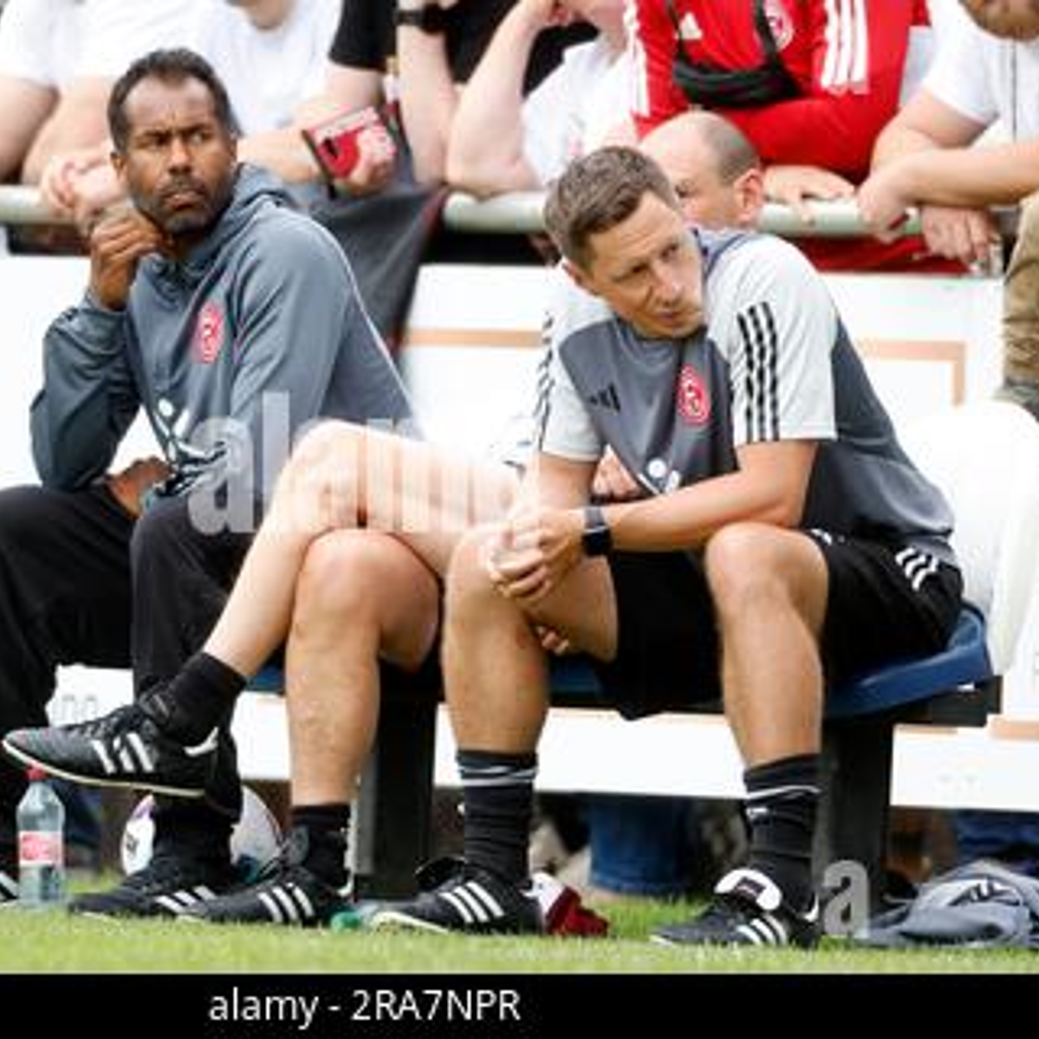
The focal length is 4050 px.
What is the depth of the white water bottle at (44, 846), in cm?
964.1
